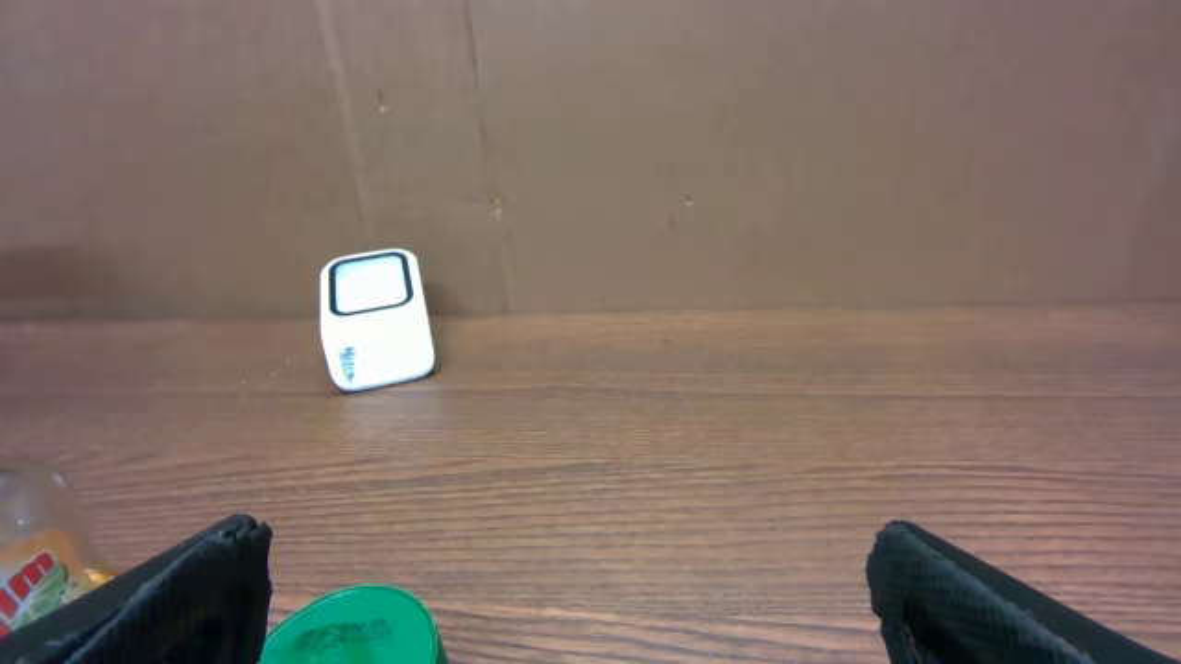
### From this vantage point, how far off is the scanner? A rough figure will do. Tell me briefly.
It's roughly 0.51m from the lens.

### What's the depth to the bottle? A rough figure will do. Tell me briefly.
Estimated at 0.22m.

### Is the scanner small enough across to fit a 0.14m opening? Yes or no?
Yes

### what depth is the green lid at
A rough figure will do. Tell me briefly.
Close to 0.21m.

